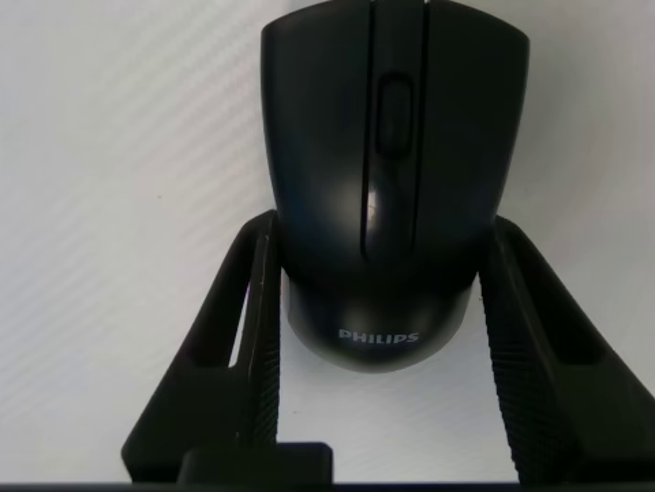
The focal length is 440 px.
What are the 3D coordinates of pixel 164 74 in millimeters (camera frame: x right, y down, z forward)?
(-44, -46, 120)

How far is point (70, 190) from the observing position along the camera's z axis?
137 millimetres

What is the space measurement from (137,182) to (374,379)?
108 mm

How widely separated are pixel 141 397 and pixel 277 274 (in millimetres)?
104

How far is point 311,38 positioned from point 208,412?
0.251 feet

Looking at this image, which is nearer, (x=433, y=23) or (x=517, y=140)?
(x=433, y=23)

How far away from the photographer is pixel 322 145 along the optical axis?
0.099 m

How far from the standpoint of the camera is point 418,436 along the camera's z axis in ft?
0.598

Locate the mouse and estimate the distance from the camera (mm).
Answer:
(384, 178), 98 mm

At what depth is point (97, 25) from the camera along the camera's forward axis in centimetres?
11.5

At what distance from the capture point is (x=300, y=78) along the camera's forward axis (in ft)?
0.317

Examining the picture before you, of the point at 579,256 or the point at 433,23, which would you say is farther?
the point at 579,256

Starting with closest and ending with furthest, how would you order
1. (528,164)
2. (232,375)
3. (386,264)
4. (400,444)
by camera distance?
1. (232,375)
2. (386,264)
3. (528,164)
4. (400,444)

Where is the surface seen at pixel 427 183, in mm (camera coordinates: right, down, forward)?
(23, -14, 99)

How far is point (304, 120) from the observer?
0.324 ft

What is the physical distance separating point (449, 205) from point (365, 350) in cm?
4.4

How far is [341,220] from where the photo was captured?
0.103 meters

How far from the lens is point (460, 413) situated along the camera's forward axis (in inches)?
6.89
